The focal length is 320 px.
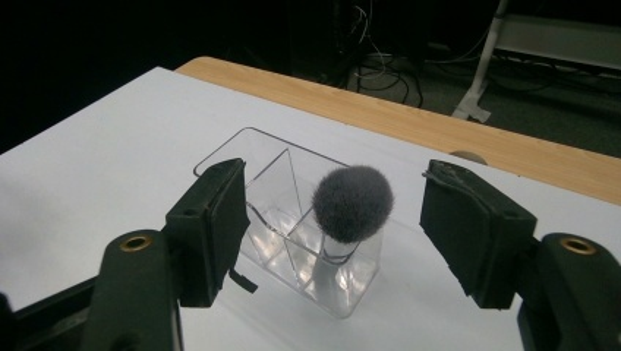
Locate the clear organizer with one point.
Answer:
[293, 220]

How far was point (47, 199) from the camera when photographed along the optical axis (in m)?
0.370

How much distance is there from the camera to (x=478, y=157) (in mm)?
378

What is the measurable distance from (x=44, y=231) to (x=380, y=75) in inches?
68.17

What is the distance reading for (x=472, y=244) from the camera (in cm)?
7.8

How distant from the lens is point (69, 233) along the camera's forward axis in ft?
1.092

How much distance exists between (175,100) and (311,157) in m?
0.357

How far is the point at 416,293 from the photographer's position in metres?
0.253

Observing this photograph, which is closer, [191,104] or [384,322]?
[384,322]

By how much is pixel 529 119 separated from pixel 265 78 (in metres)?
1.393

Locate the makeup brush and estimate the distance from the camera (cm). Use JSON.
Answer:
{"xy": [350, 204], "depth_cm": 12.0}

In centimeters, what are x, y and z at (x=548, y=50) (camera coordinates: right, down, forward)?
(99.9, -52.3, 132.2)

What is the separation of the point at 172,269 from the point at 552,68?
85.86 inches

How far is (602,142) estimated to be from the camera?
130.4 centimetres

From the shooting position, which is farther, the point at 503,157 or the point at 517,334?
the point at 503,157

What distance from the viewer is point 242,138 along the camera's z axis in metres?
0.257

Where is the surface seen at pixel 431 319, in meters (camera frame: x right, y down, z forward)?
(0.091, 0.109, 0.238)

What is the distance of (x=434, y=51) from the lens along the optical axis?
1.908 meters
